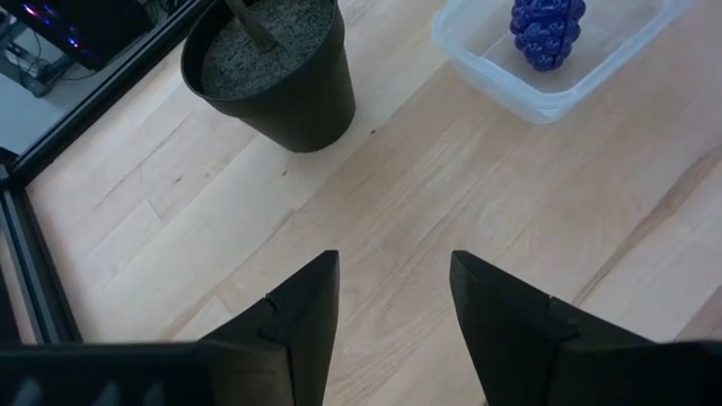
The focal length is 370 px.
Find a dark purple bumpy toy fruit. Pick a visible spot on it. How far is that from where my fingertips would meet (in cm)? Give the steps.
Where the fingertips would meet: at (397, 270), depth ≈ 11.0 cm
Dark purple bumpy toy fruit: at (545, 18), depth ≈ 25.0 cm
Ahead = object depth − fingertip depth = 25.0 − 11.0 = 14.0 cm
Right of the fingertips ≈ 11.5 cm
Down from the fingertips ≈ -14.9 cm
Total distance = √(ahead² + right² + down²) = √(14.0² + 11.5² + (-14.9)²) = 23.5 cm
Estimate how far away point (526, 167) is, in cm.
25.4
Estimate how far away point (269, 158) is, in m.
0.326
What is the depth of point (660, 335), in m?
0.197
